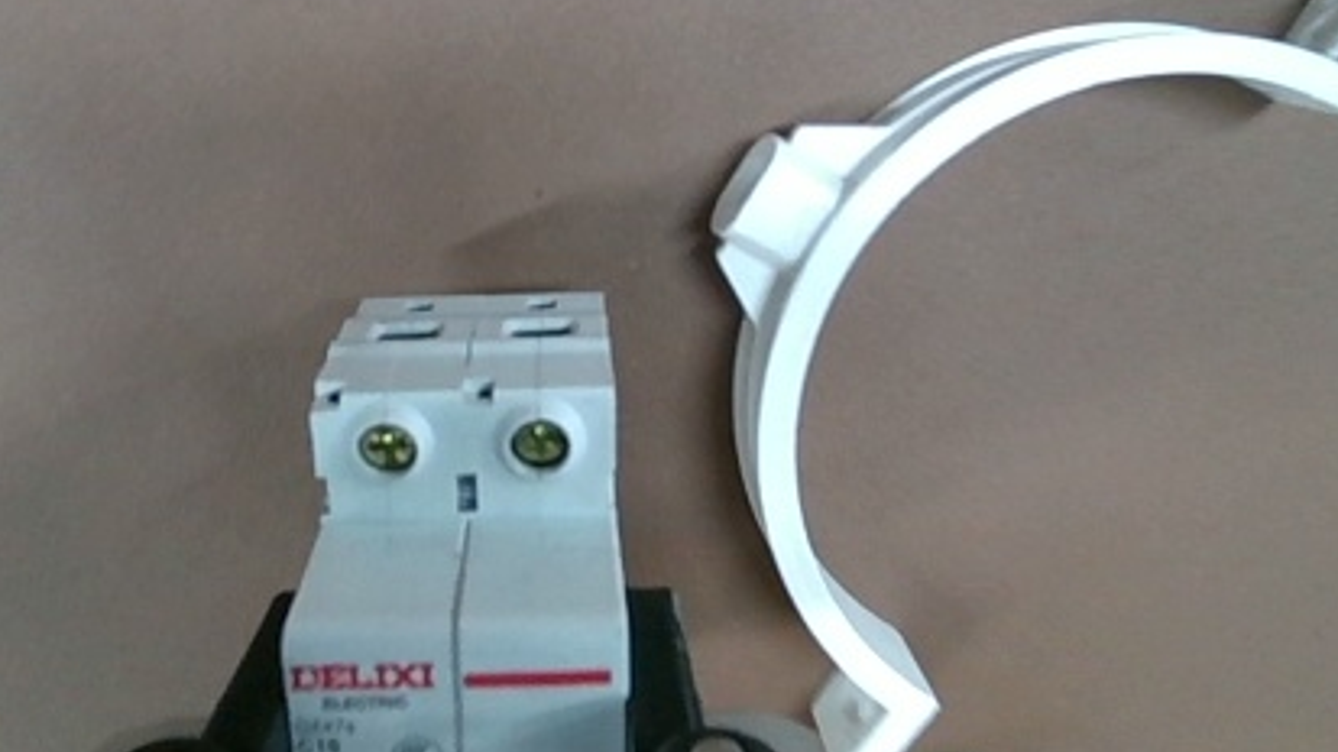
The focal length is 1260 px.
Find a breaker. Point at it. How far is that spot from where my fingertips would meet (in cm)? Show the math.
Where the fingertips would meet: at (472, 656), depth ≈ 16.4 cm
Breaker: at (458, 623), depth ≈ 13.5 cm
Ahead = object depth - fingertip depth = 13.5 - 16.4 = -2.9 cm
Right of the fingertips ≈ 0.0 cm
Down from the fingertips ≈ -1.4 cm
Total distance = sqrt(ahead^2 + right^2 + down^2) = sqrt((-2.9)^2 + 0.0^2 + (-1.4)^2) = 3.2 cm
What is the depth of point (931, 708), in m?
0.203
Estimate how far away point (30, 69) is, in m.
0.194
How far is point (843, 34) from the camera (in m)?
0.197
